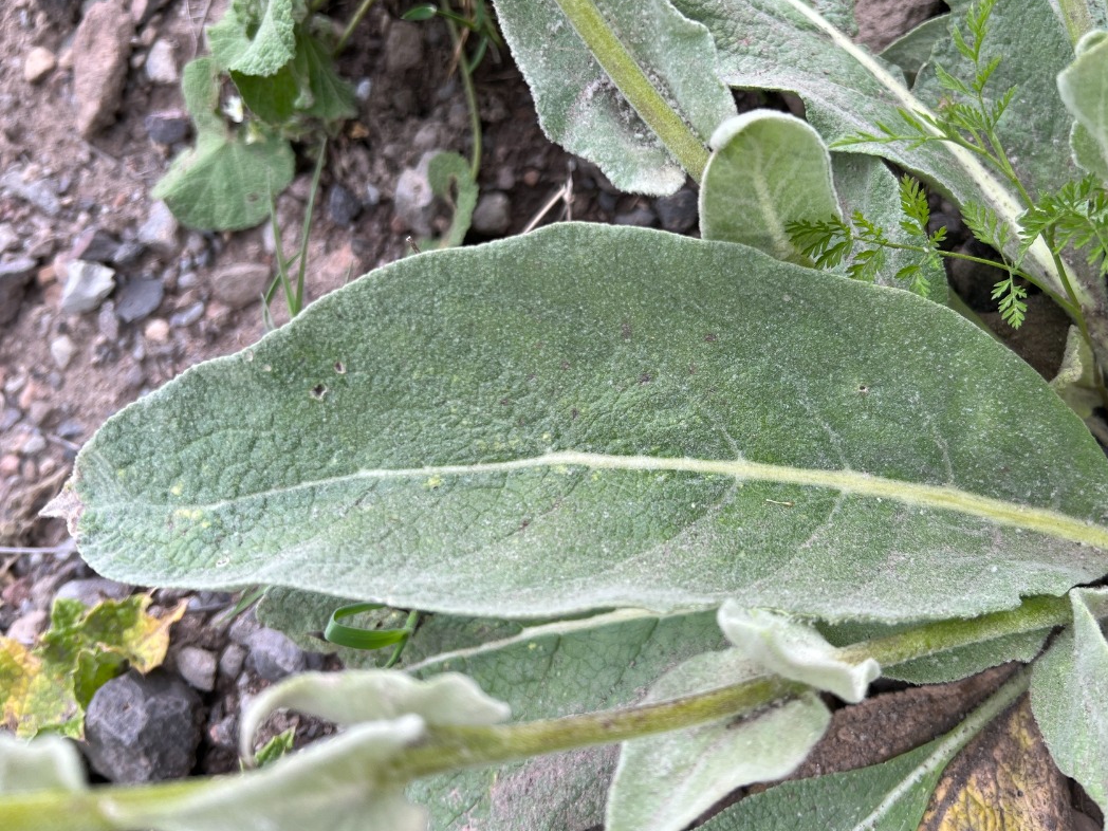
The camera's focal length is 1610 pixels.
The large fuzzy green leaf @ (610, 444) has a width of 93 mm.
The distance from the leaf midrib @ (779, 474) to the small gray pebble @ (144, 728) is 229 mm.
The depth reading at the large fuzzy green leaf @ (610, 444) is 405 mm.
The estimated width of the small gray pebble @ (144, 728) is 35 mm.
